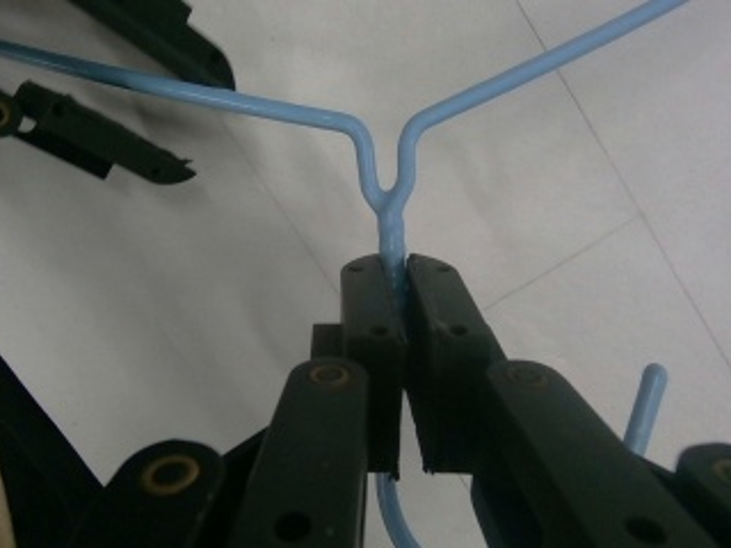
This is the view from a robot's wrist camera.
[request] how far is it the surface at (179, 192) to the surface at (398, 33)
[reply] approximately 8.3 centimetres
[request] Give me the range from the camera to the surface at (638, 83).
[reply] approximately 14.9 centimetres
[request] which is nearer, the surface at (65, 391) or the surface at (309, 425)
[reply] the surface at (309, 425)
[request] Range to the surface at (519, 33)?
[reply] approximately 14.6 centimetres
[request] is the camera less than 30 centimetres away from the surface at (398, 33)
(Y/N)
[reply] Y
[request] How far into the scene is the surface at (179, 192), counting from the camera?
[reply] approximately 15.4 centimetres
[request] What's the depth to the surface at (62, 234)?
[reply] approximately 15.7 centimetres
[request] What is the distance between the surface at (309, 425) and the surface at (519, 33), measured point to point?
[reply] approximately 13.4 centimetres
